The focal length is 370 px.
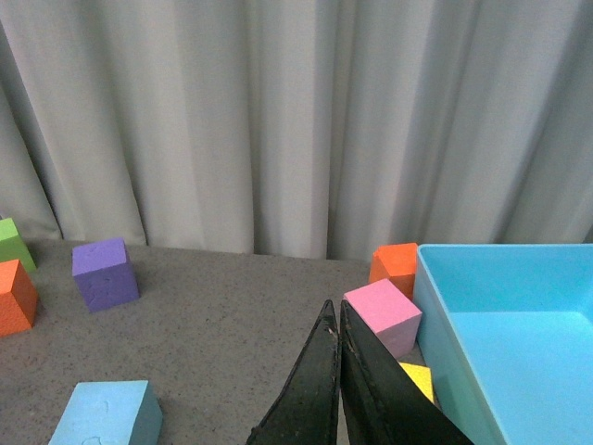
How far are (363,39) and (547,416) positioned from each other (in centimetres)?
44.0

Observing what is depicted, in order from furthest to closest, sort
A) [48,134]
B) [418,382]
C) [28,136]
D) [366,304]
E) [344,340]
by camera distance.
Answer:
[28,136] > [48,134] > [366,304] > [418,382] > [344,340]

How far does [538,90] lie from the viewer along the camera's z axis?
0.404m

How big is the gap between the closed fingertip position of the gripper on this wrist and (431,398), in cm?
24.2

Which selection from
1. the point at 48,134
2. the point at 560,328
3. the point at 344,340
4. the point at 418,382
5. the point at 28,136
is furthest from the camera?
the point at 28,136

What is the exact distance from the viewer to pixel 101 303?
1.482 feet

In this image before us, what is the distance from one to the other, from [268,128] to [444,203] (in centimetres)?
28.7

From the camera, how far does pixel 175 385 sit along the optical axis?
37.1cm

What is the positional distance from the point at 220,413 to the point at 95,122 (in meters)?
0.373

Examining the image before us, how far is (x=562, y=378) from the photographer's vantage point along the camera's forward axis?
377 millimetres

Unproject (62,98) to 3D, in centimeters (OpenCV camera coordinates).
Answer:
(-27.9, -15.3, 43.5)

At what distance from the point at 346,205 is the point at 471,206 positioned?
0.173 metres

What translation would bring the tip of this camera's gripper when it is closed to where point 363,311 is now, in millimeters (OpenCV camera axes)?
(59, 62, 270)

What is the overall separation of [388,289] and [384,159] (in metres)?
0.182

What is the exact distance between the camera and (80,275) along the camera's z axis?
0.419 m

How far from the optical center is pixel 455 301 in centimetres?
44.5

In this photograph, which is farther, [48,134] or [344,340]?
[48,134]

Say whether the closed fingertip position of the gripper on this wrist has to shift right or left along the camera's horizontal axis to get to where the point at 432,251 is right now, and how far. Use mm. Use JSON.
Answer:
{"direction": "right", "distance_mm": 141}

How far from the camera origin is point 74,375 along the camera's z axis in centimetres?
38.1

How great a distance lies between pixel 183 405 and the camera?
352 mm

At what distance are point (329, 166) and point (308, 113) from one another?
0.084 metres

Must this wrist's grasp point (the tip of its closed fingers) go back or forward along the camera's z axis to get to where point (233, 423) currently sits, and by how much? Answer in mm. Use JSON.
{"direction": "forward", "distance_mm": 238}

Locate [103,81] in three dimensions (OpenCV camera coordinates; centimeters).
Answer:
(-23.6, -17.8, 44.6)

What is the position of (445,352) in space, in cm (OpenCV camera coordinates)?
(13.2, 11.2, 32.8)

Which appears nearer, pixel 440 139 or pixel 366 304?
pixel 366 304

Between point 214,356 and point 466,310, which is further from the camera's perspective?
point 466,310

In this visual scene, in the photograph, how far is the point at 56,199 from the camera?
1.830 feet
